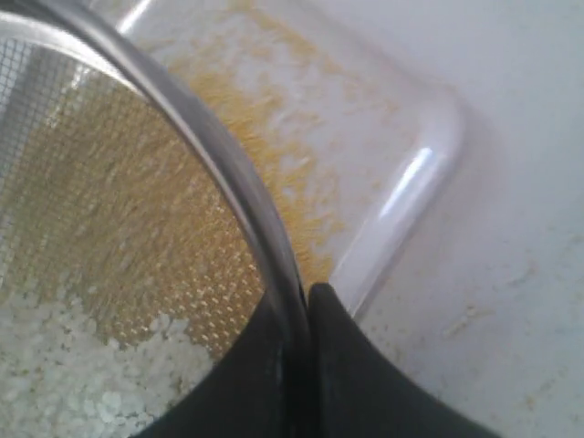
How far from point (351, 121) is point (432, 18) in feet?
0.190

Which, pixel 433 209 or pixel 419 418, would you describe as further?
pixel 433 209

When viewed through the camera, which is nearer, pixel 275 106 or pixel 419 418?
pixel 419 418

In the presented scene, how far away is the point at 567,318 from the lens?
0.220 metres

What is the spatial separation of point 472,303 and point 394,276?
40mm

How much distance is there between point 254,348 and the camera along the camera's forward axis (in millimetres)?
86

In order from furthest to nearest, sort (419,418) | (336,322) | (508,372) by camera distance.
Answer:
1. (508,372)
2. (336,322)
3. (419,418)

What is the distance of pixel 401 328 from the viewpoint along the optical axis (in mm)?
223

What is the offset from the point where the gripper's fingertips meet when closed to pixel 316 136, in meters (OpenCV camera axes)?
(0.010, -0.064, 0.088)

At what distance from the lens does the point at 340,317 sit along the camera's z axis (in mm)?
96

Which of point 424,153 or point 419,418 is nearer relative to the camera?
point 419,418

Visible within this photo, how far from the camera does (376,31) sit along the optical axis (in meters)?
0.204

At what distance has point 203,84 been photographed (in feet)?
0.673

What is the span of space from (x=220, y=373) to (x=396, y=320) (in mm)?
161

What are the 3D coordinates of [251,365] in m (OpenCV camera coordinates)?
(-0.007, 0.029, 0.080)

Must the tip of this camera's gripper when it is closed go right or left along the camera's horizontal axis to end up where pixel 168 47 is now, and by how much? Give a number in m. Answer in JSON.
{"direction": "left", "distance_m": 0.057}

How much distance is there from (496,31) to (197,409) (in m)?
0.204

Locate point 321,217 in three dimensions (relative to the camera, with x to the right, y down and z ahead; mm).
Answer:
(14, 8, 213)

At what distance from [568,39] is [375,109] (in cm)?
9.1

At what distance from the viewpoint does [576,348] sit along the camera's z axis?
0.222 metres

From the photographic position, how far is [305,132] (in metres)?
0.208

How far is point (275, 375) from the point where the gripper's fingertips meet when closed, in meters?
0.044

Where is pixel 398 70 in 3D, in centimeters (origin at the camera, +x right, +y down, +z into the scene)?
(4.9, -5.9, 20.5)

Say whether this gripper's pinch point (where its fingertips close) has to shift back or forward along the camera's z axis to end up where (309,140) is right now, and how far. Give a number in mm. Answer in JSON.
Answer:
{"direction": "forward", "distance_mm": 88}

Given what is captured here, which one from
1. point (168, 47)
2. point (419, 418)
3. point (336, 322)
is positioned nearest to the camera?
point (419, 418)

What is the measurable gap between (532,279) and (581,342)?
41mm

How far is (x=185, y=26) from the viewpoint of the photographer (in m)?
0.202
